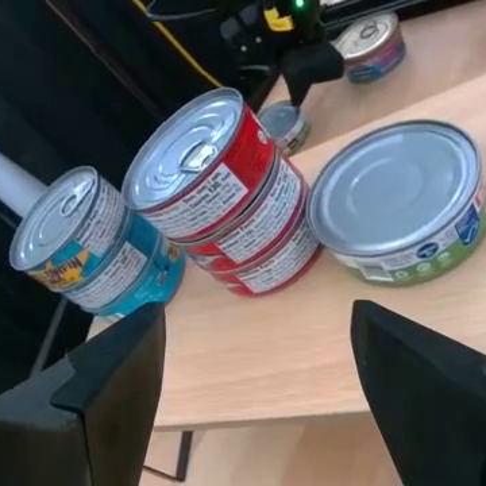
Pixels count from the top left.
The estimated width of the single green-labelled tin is 8.0 cm.
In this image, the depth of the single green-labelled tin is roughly 21.0 cm.
